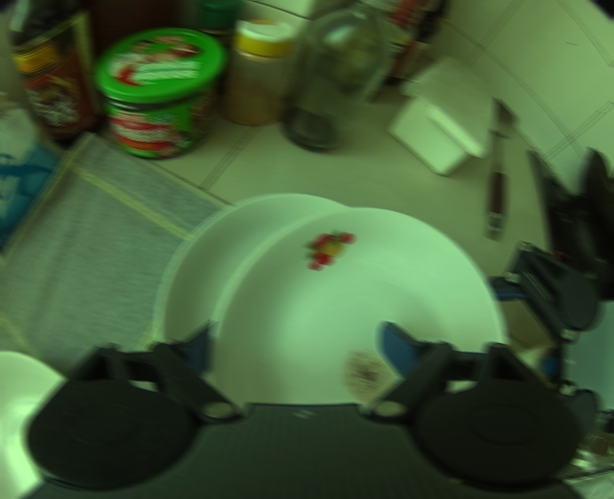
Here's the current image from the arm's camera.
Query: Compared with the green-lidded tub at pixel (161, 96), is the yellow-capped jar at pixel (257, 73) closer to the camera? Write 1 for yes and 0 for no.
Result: 0
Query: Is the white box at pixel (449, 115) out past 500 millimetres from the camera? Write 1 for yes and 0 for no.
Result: 0
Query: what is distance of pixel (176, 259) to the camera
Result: 159 millimetres.
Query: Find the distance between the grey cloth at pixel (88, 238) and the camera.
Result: 176 millimetres.
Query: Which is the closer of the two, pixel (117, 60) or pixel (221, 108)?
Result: Pixel (117, 60).
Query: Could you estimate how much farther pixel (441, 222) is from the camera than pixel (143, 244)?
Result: 97 millimetres.
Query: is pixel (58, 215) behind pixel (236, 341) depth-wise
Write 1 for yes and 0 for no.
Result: 1
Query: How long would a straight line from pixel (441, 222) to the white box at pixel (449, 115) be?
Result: 117 millimetres.
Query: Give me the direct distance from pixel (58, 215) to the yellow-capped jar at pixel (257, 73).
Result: 207 millimetres.
